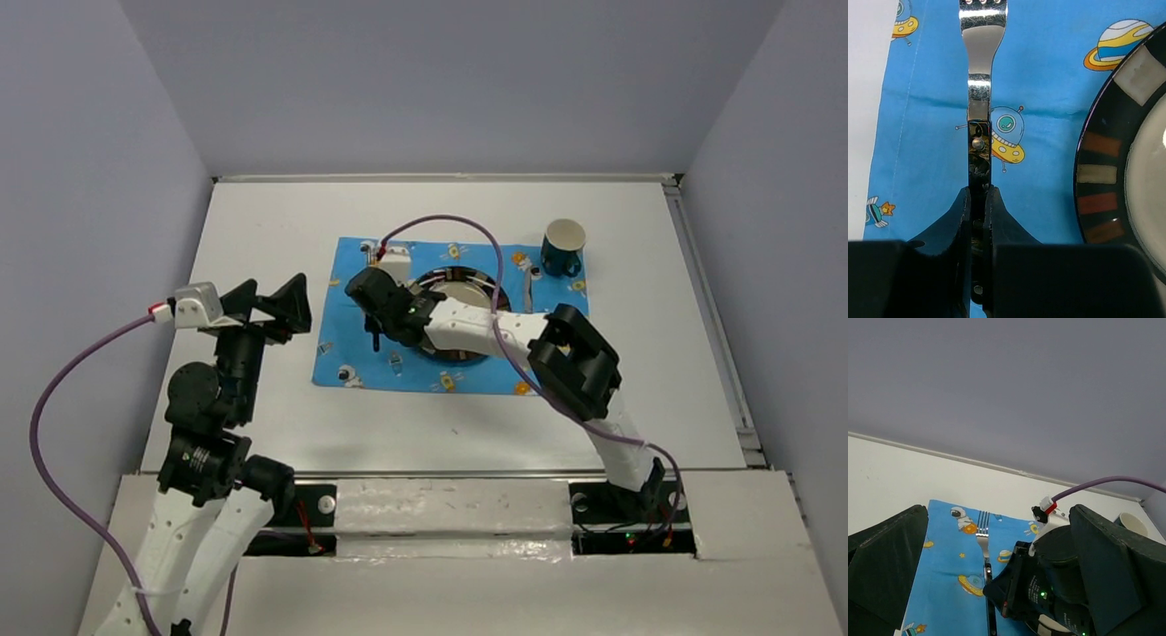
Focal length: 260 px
<question>The fork at pixel column 980, row 79 and the surface at column 871, row 67: which is further from the camera?
Options: the surface at column 871, row 67 | the fork at pixel column 980, row 79</question>
<answer>the surface at column 871, row 67</answer>
<question>What distance is the surface at column 996, row 163 from the camera at?
Options: 41.5 cm | 20.1 cm</question>
<answer>20.1 cm</answer>
<question>i need the depth for the plate at pixel column 1099, row 176
Options: 9.3 cm | 17.0 cm</question>
<answer>17.0 cm</answer>
